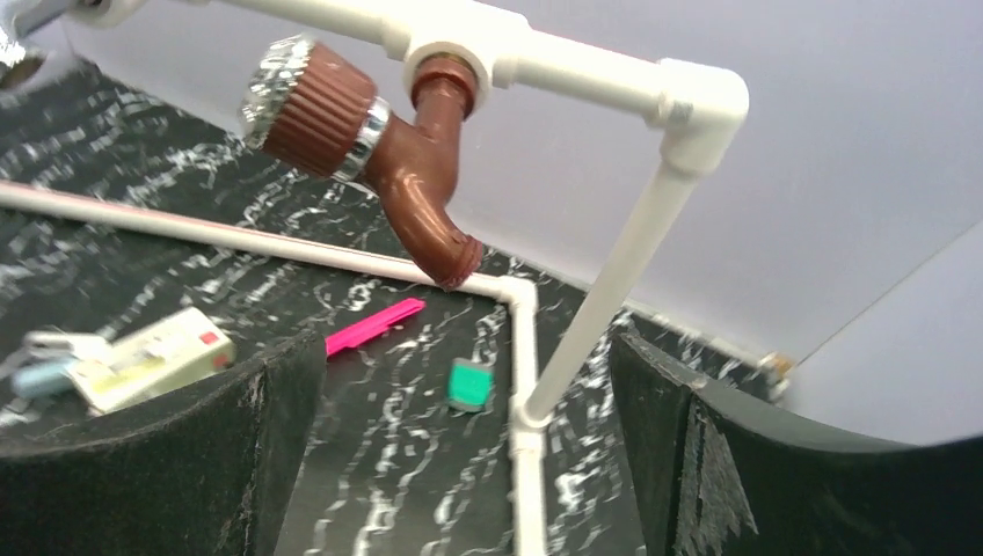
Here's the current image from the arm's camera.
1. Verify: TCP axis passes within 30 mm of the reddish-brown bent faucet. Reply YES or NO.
NO
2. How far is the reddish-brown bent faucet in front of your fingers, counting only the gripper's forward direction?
about 45 mm
